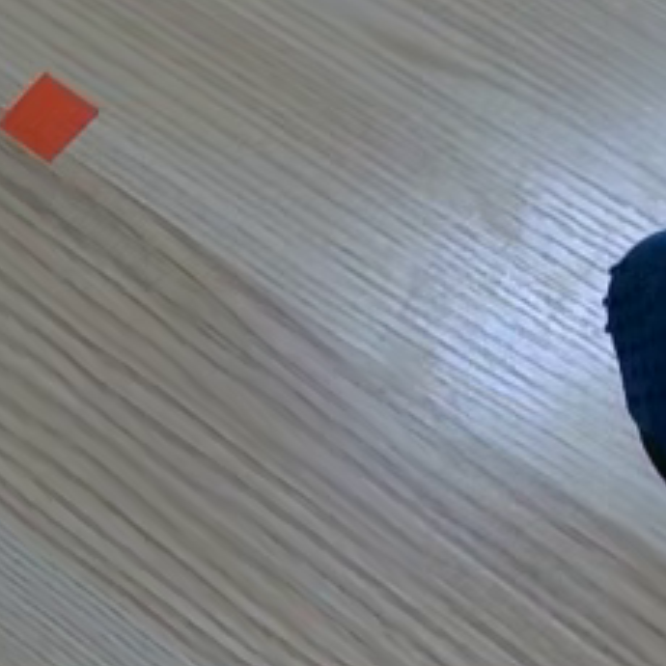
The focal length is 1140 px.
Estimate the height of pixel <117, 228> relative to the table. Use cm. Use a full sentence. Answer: Relative to the table, the height of pixel <117, 228> is 0.0 cm.
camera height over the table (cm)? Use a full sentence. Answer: The camera is 27.9 cm above the table.
